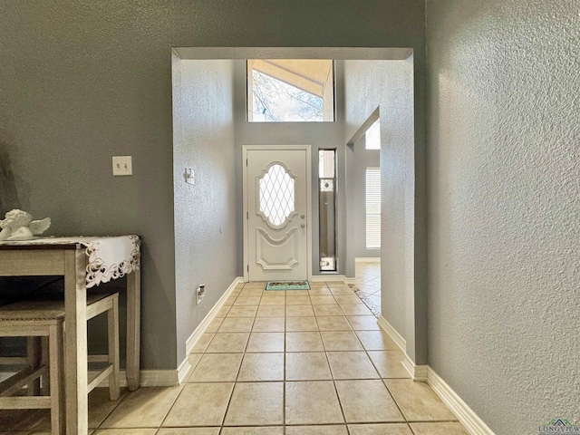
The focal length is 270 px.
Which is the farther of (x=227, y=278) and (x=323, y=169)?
(x=323, y=169)

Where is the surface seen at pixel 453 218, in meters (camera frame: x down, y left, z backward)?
(0.01, -0.80, -1.33)

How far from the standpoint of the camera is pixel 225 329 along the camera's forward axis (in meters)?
2.32

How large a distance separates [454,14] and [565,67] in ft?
2.46

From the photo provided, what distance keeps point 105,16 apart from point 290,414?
7.62 ft

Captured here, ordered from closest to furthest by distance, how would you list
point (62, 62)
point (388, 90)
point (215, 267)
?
point (62, 62) < point (388, 90) < point (215, 267)

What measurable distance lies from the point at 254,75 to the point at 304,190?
1973 mm

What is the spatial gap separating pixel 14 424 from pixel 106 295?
26.4 inches

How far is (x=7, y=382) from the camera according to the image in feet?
4.08

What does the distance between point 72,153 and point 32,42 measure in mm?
658

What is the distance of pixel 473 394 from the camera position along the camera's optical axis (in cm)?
119

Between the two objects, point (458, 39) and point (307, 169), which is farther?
point (307, 169)

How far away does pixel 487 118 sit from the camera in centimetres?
111

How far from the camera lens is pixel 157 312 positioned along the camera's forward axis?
1.55 m

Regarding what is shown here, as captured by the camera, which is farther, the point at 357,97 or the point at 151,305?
the point at 357,97

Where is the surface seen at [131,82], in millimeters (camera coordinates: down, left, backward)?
(-764, 891, -1538)

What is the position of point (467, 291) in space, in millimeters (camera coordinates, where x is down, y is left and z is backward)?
(334, -802, -1235)

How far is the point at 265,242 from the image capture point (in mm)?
4004

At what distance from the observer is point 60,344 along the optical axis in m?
1.09

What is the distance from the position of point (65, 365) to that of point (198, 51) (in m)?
1.66

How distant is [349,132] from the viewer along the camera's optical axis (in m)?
3.58

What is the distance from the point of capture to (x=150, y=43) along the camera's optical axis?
60.5 inches

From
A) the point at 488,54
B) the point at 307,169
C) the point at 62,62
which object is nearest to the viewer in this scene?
the point at 488,54
